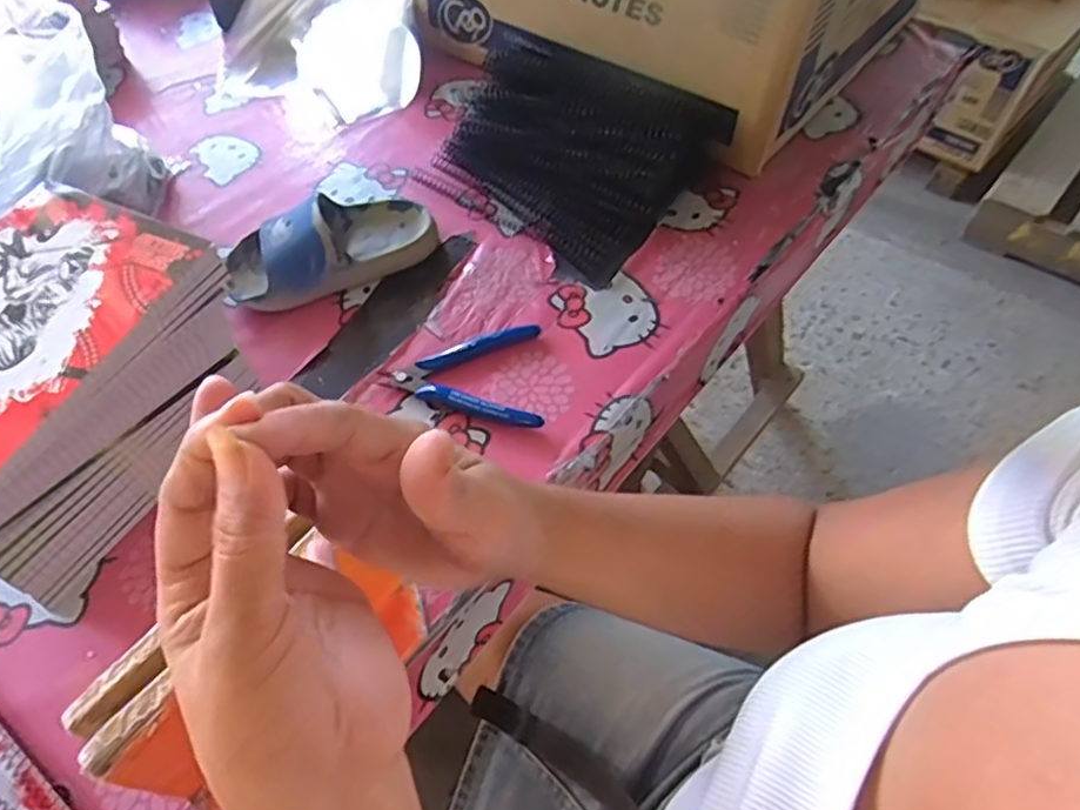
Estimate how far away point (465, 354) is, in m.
0.507
